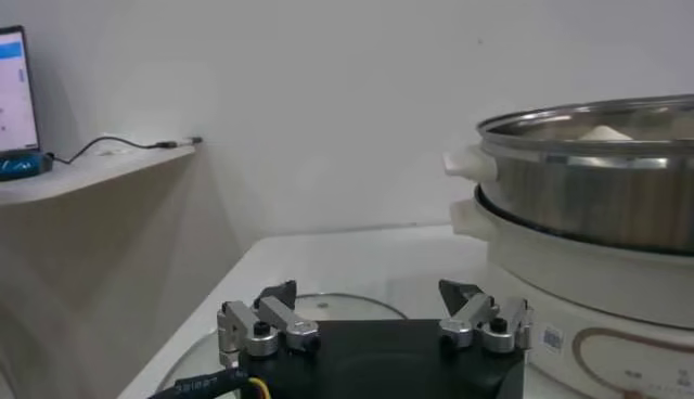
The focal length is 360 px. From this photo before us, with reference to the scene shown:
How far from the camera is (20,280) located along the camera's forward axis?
87.6 cm

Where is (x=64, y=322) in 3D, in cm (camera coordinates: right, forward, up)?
(-73.0, 90.0, -30.5)

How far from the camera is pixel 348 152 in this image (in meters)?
0.691

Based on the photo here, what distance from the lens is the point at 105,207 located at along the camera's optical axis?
2.586 feet

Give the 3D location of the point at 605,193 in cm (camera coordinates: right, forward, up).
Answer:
(17.3, 23.9, 0.6)

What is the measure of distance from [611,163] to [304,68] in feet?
1.777

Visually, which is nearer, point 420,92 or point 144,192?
point 420,92

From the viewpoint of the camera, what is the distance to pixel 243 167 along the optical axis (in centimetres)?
72.5

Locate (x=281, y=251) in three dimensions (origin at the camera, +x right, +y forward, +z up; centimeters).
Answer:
(-13.0, 67.3, -9.1)

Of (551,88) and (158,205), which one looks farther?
(158,205)

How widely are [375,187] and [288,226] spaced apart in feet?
0.660

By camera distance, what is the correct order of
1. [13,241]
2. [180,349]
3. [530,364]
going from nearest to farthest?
[530,364] → [180,349] → [13,241]

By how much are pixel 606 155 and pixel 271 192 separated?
0.601 m

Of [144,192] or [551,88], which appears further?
[144,192]

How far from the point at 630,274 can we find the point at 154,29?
0.802 m

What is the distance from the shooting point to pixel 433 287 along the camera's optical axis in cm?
49.5

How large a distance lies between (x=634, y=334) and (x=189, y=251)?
0.784 metres

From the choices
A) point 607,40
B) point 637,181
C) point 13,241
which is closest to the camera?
point 637,181

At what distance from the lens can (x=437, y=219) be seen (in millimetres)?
707

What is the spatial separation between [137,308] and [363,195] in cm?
62.6

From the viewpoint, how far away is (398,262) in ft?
1.890

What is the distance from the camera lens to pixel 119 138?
0.723 m

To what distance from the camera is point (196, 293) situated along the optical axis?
0.824 m
